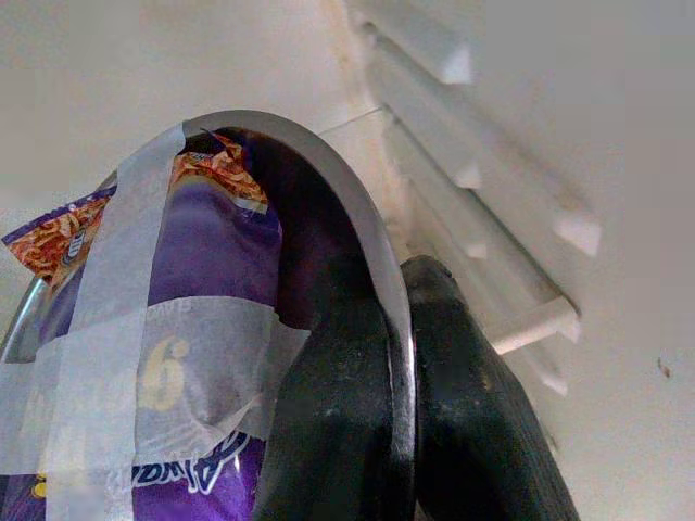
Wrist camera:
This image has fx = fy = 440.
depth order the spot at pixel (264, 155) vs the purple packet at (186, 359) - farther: the spot at pixel (264, 155)
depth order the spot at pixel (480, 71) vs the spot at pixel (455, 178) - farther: the spot at pixel (455, 178)
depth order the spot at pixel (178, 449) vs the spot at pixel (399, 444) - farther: the spot at pixel (178, 449)
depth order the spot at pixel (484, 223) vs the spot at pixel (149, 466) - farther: the spot at pixel (484, 223)
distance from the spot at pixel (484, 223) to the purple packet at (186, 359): 18.4 centimeters
